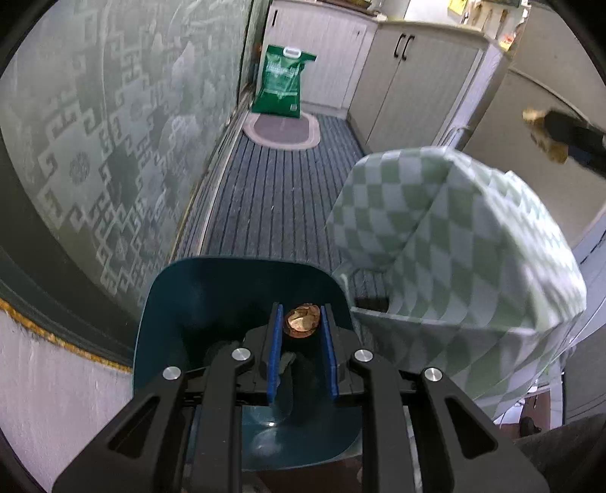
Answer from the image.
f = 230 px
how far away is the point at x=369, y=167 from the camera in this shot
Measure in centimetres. 27.0 cm
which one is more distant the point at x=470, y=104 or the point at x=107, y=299 the point at x=470, y=104
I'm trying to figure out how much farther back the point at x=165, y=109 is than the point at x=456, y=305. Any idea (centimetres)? 9.0 cm
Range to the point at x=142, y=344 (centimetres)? 17.9 cm
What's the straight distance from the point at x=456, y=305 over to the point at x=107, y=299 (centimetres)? 33.8 cm
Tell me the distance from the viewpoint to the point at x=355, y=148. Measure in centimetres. 108.9 cm
